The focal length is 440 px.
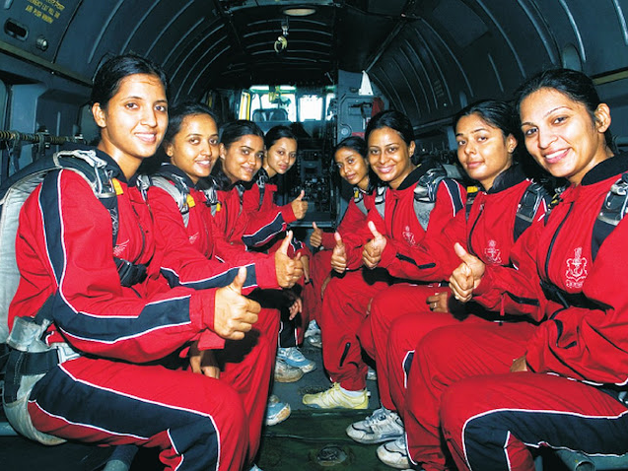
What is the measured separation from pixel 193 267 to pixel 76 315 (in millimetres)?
782

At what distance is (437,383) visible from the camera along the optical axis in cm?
209

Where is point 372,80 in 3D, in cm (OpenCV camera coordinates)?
(118, -313, 879)

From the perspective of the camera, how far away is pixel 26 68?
296 cm

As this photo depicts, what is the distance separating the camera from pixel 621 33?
2.73 meters

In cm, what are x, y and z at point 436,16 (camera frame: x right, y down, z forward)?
(145, -260, 514)

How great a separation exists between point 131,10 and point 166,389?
12.9ft

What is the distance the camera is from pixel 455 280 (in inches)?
77.4

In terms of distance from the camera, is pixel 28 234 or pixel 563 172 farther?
pixel 563 172

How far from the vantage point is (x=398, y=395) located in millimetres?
2498

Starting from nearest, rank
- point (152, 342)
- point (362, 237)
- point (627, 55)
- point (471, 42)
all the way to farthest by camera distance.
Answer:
point (152, 342) < point (627, 55) < point (362, 237) < point (471, 42)

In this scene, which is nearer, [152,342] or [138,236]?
[152,342]

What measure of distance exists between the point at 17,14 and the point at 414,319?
10.1 feet

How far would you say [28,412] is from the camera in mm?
1553

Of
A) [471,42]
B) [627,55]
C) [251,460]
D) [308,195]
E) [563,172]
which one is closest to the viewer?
[563,172]

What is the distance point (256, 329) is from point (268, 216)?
1.57 metres

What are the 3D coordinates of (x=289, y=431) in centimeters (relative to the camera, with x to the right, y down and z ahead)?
(-16, 128, 285)

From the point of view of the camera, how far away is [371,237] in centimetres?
362

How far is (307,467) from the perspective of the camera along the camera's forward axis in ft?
8.06

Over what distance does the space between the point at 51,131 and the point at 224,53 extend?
449cm

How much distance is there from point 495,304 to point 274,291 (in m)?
1.85

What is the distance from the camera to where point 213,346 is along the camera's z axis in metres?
1.53

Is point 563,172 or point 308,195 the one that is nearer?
point 563,172
